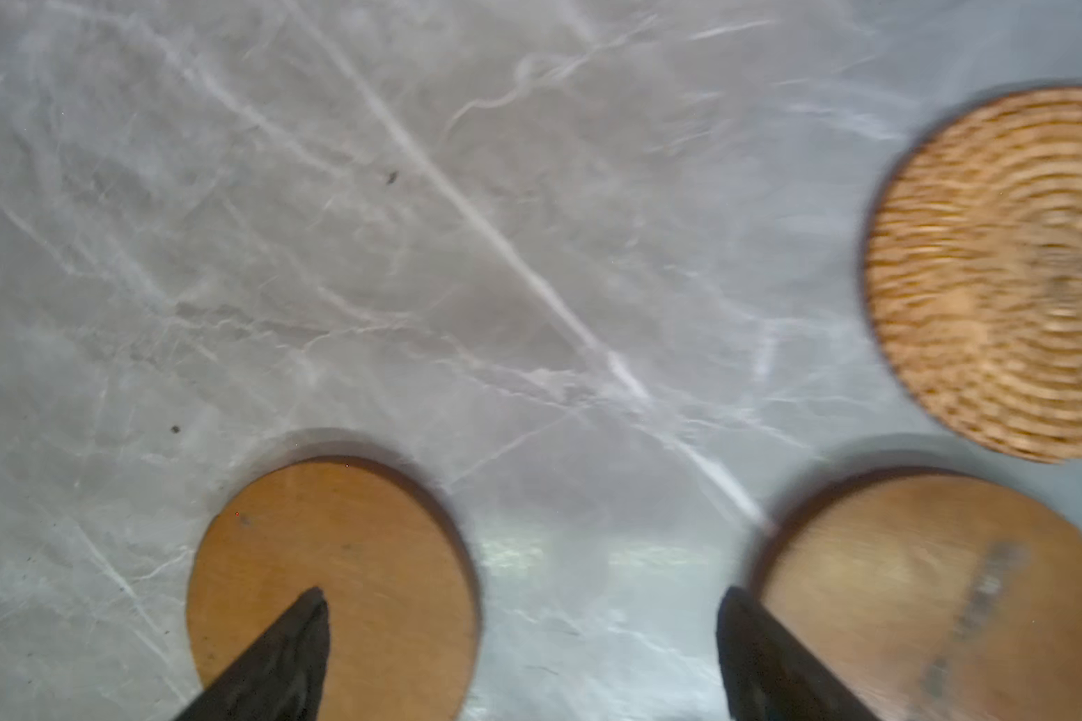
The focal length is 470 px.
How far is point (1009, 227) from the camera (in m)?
0.145
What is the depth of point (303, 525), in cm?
16.7
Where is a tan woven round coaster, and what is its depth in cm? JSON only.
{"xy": [1039, 249], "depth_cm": 14.4}
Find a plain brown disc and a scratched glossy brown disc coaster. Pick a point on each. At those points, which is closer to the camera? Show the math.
Plain brown disc: pixel (938, 586), depth ≈ 14.4 cm
Scratched glossy brown disc coaster: pixel (334, 525), depth ≈ 16.5 cm
Compare the depths: 14.4 < 16.5
Closer to the camera: plain brown disc
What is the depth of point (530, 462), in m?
0.166
